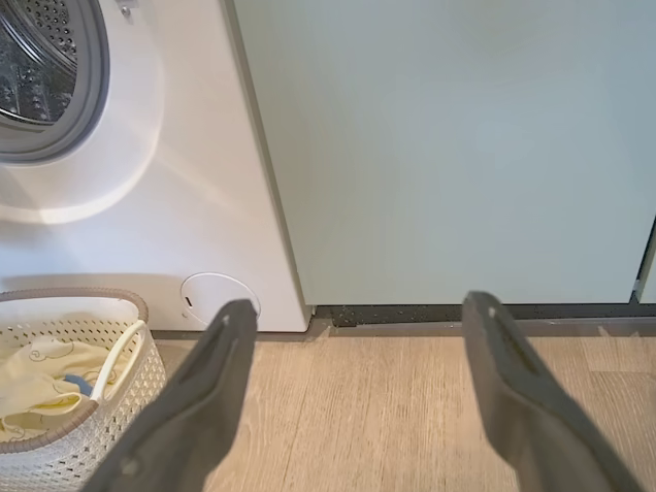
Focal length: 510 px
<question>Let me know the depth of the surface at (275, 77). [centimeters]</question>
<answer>50.1</answer>
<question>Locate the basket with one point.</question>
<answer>(11, 468)</answer>
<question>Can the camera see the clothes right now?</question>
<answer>Yes.</answer>
